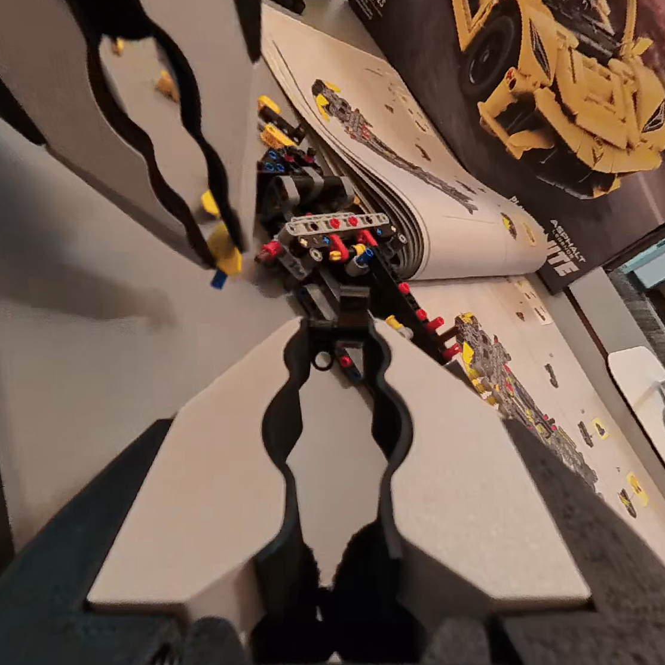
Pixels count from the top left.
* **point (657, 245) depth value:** 135.3 in.
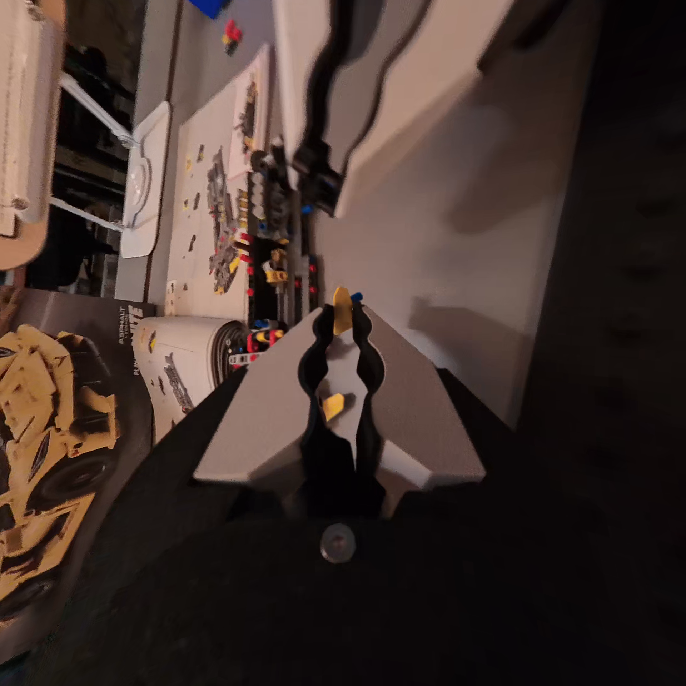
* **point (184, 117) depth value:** 15.1 in.
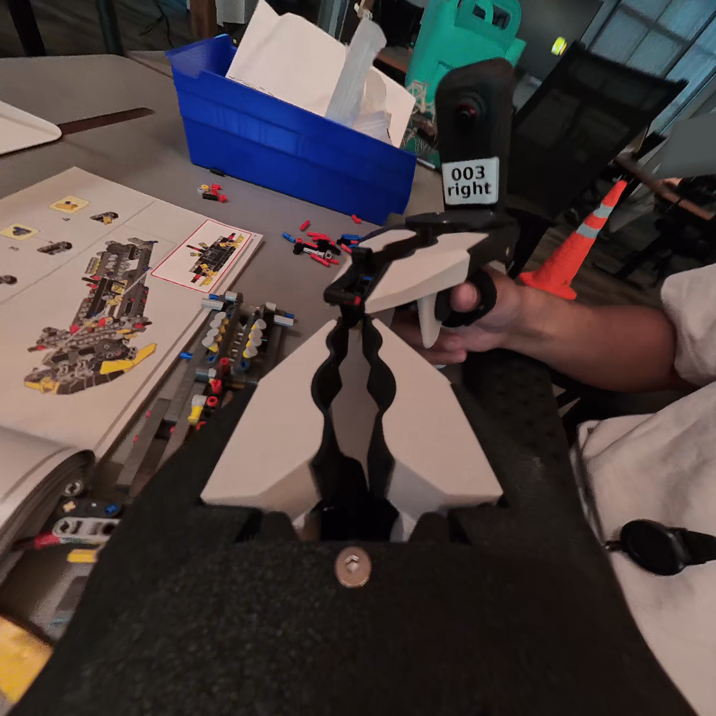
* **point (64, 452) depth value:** 5.5 in.
